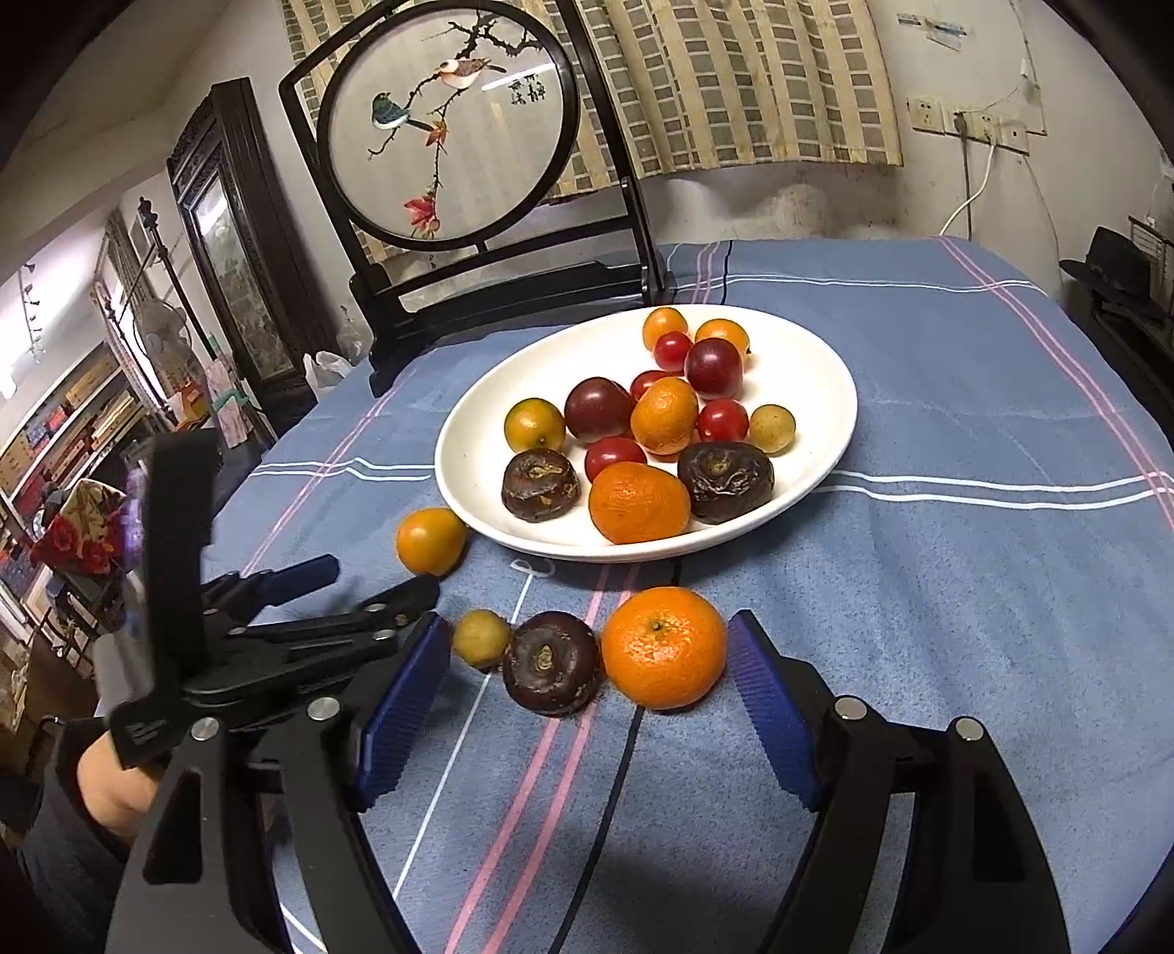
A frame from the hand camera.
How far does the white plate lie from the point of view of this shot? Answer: Around 26.4 centimeters.
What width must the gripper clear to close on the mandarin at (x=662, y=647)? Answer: I'd estimate 4.3 centimeters.
